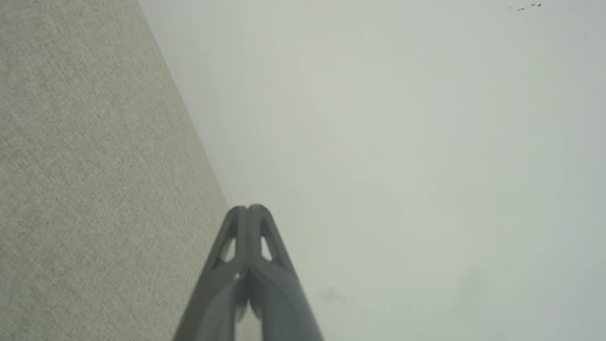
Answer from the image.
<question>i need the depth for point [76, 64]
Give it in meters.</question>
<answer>0.201 meters.</answer>
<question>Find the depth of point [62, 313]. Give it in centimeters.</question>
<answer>15.7 centimeters.</answer>
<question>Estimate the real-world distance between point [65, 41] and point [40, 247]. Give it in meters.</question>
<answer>0.124 meters.</answer>
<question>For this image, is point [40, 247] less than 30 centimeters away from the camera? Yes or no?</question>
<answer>Yes.</answer>
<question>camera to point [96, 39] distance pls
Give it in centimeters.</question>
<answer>22.8 centimeters.</answer>
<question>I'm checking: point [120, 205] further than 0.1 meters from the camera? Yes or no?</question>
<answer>Yes.</answer>
